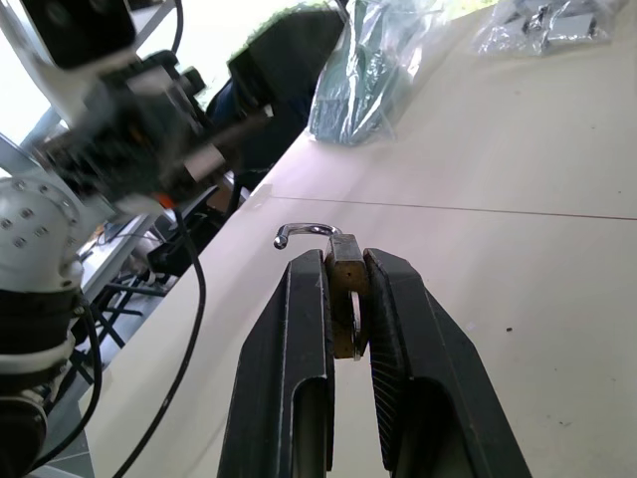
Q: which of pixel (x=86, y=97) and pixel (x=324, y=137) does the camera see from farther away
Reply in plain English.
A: That would be pixel (x=324, y=137).
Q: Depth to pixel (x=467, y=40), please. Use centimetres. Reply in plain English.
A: It's 49.7 centimetres away.
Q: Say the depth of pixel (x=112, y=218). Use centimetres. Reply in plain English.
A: I'd estimate 22.9 centimetres.
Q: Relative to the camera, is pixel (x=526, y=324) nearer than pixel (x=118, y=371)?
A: Yes.
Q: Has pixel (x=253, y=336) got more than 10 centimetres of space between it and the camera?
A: No.
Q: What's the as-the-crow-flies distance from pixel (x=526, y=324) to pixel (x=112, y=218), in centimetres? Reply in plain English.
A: It comes to 24.8 centimetres.
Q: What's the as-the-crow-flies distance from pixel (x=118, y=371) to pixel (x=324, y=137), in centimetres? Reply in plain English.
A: That's roughly 47.0 centimetres.
